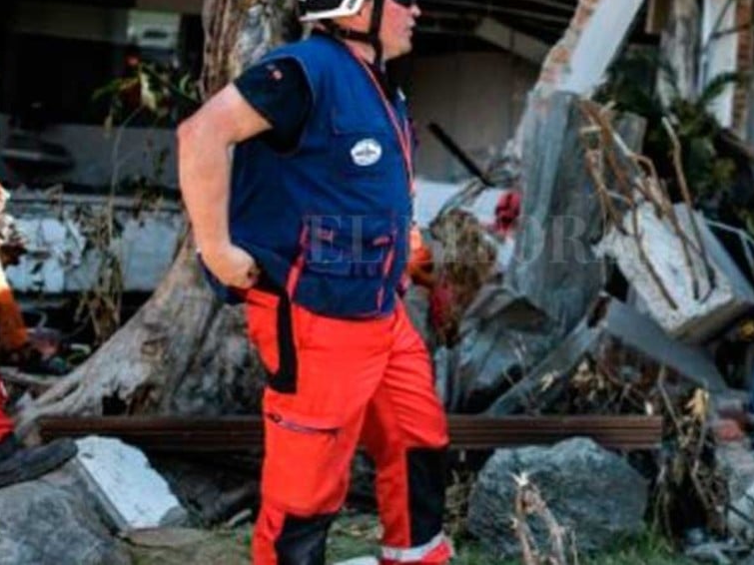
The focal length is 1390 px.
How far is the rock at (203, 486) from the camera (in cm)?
473.0
